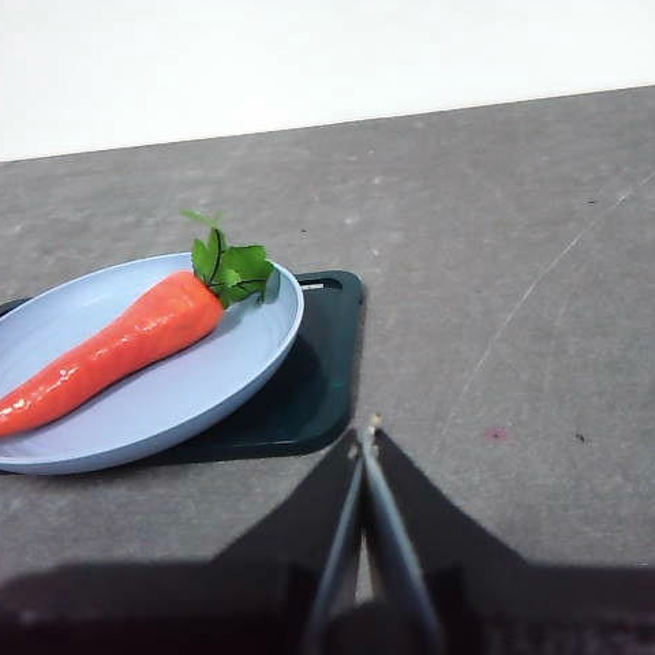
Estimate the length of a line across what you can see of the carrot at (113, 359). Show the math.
Physical size: about 15.5 cm
Endpoints: (28, 429), (253, 246)
Apparent size = sqrt((253 - 28)^2 + (429 - 246)^2) = 290 px
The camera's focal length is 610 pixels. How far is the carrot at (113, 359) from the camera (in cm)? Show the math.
Distance from the camera = focal length * physical size / apparent size = 610 * 15.5 / 290 = 32.6 cm
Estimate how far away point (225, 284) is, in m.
0.366
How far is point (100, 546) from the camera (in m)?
0.264
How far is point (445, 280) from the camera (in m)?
0.403
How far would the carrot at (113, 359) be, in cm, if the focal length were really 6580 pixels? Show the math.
Distance from the camera = focal length * physical size / apparent size = 6580 * 15.5 / 290 = 351.7 cm
